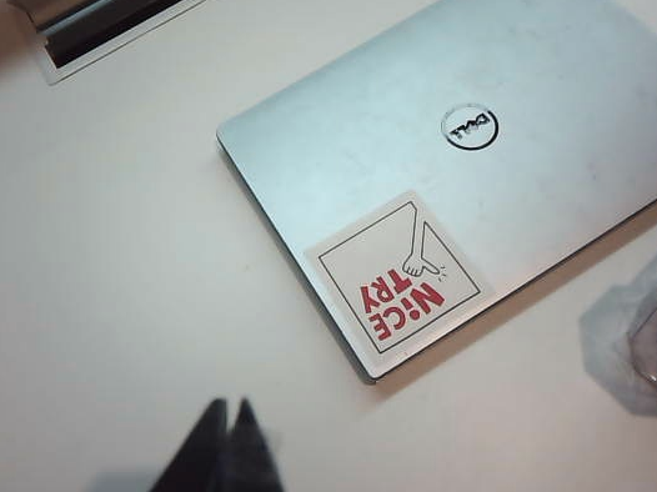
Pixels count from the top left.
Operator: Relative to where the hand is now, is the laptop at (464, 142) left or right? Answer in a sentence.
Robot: Pretty sure it's right.
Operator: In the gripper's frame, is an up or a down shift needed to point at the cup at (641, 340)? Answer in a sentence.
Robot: To aim directly at the cup at (641, 340), the end effector must shift, in its own frame, down.
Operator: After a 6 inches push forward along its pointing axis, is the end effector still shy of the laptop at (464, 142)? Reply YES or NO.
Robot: YES
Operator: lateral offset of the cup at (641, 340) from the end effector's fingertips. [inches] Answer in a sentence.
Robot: It's 9.0 inches right.
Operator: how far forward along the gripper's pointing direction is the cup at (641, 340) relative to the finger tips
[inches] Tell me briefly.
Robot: About 8.1 inches.
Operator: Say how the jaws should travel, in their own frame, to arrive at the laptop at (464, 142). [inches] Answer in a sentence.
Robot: Move the gripper 5.3 inches right, 3.5 inches down and 12.5 inches forward.
